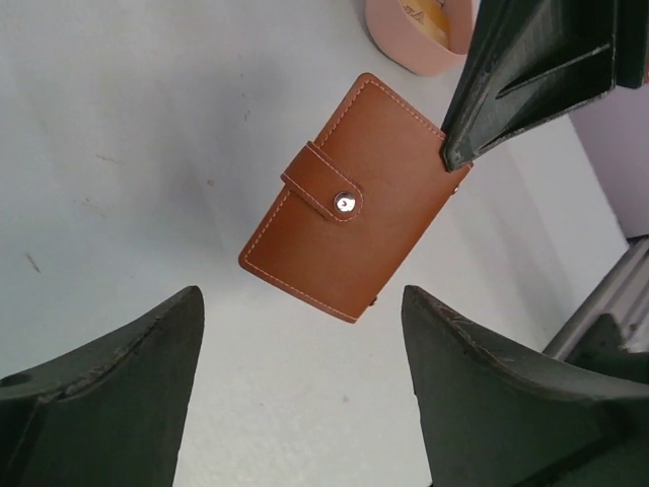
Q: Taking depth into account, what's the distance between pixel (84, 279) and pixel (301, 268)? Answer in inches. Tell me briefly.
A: The estimated distance from pixel (301, 268) to pixel (84, 279) is 4.3 inches.
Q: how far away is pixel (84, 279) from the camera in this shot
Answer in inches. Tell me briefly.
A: Measured from the camera, pixel (84, 279) is 8.3 inches away.
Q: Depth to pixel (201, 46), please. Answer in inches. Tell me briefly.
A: The distance between the lens and pixel (201, 46) is 11.2 inches.
